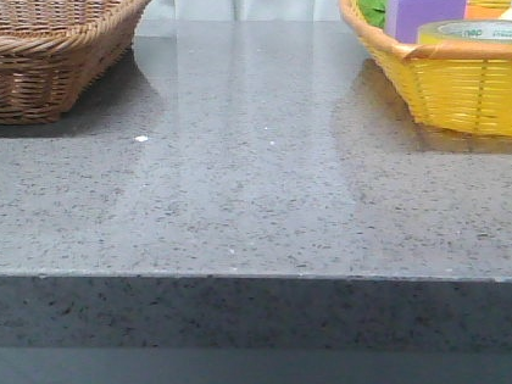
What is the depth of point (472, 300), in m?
0.252
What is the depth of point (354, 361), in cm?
29.1
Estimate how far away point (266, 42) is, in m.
0.847
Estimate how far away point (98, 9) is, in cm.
67.2
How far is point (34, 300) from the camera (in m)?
0.257
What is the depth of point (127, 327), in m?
0.261
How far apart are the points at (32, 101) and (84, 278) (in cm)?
18.9
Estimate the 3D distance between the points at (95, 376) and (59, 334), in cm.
4.5
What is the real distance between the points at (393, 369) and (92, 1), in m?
0.541
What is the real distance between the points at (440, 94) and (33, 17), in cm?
49.3
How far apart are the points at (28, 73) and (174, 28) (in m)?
0.490
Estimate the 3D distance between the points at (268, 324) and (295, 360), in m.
0.043
